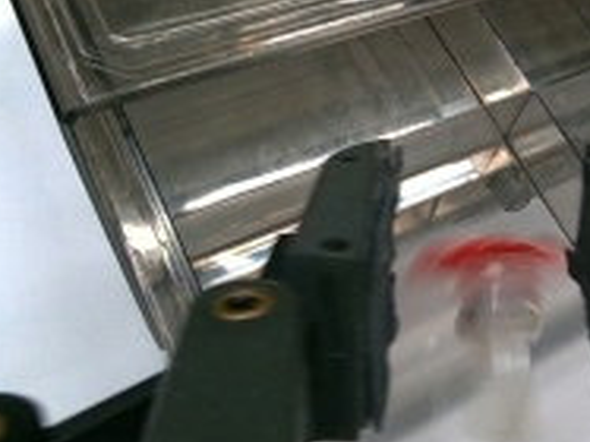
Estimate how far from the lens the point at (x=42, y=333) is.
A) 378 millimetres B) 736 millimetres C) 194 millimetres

C

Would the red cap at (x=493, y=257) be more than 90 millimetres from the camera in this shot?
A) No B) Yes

B

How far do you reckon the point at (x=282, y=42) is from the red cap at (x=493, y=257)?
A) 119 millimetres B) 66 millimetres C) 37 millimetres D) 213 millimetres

A

